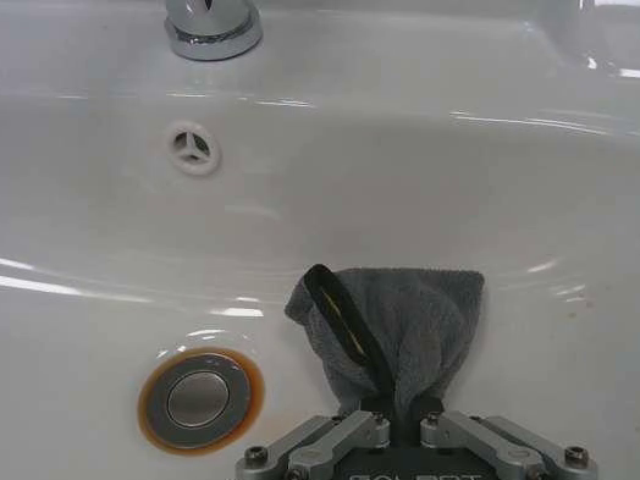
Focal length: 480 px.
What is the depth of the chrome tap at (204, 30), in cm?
25.0
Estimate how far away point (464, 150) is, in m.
0.229
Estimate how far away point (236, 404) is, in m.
0.267
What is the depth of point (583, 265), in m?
0.231
